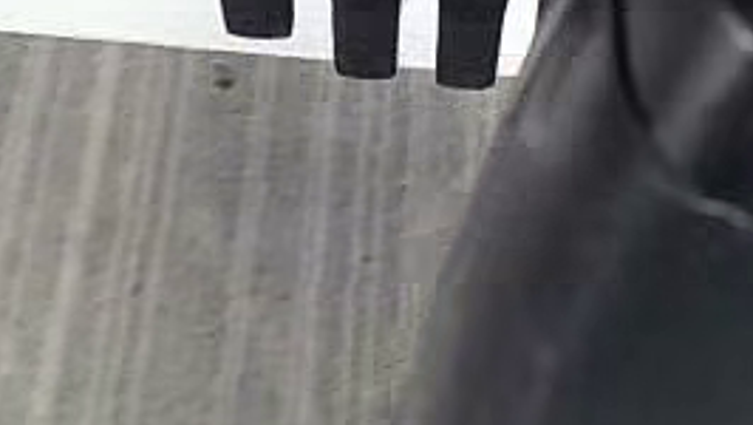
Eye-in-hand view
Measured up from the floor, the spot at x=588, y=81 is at 57.8 cm.
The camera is 63.3 cm above the floor.
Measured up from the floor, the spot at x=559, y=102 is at 57.5 cm.
